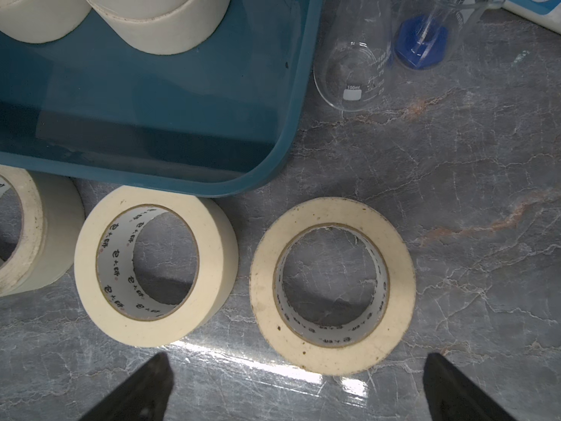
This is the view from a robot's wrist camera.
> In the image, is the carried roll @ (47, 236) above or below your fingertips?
above
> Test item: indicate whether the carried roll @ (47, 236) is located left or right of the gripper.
left
